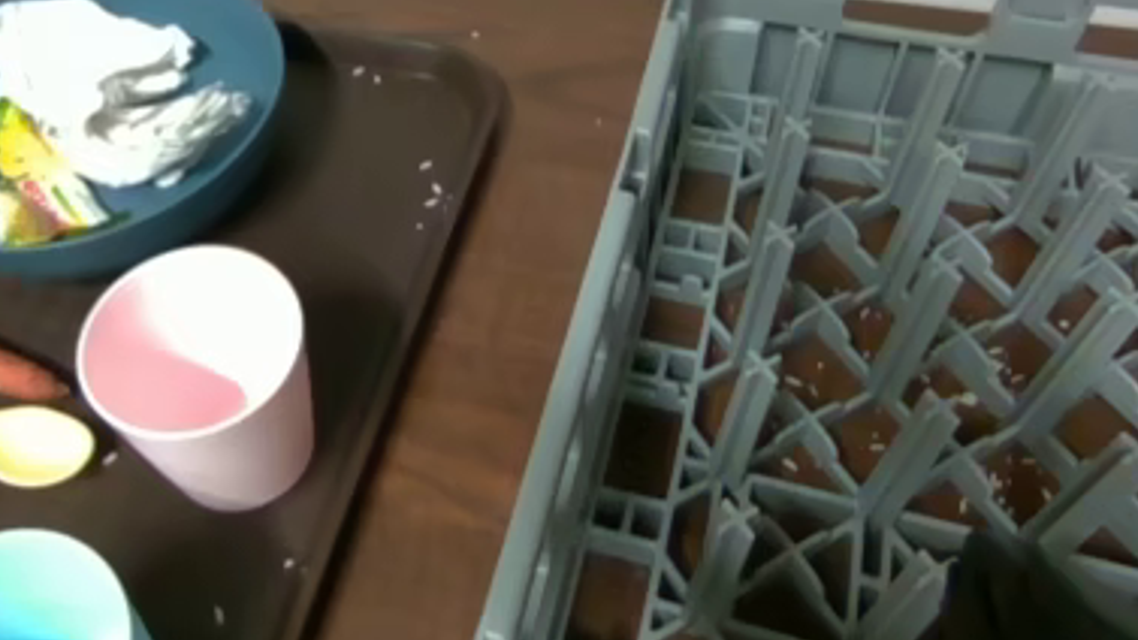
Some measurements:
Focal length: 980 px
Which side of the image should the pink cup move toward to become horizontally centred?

Right.

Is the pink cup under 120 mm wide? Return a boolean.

True

